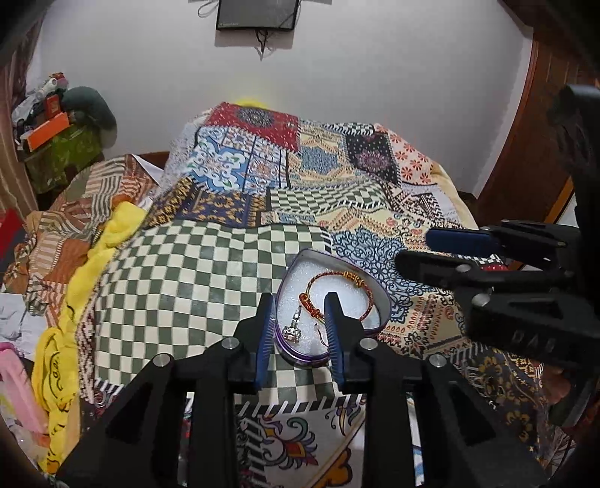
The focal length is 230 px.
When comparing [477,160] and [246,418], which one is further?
[477,160]

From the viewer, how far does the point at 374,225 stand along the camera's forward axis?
31.1 cm

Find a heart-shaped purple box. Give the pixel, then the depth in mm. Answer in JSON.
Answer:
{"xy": [379, 300], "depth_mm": 191}

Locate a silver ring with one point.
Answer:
(291,333)

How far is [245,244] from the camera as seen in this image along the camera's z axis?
0.775 ft

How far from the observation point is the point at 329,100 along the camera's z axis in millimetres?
1160

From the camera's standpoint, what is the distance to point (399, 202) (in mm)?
410

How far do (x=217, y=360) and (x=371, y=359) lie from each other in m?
0.05

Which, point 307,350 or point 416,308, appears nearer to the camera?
point 307,350

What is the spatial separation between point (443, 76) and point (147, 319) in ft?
5.91

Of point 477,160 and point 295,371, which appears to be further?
point 477,160

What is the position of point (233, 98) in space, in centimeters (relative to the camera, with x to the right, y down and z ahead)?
(-37.6, -80.8, 107.8)

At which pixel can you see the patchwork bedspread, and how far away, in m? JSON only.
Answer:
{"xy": [195, 270], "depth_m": 0.200}

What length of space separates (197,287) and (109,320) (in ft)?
0.33

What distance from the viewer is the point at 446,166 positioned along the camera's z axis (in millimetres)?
1563

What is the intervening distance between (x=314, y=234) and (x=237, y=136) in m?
0.33

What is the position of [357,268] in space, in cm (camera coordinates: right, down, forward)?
(5.2, 2.4, 20.6)

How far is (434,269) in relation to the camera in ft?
0.36

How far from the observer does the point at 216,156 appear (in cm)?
40.7

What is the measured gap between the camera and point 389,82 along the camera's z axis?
1075 mm

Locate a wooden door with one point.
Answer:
(533, 149)

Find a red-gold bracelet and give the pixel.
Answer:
[338,278]
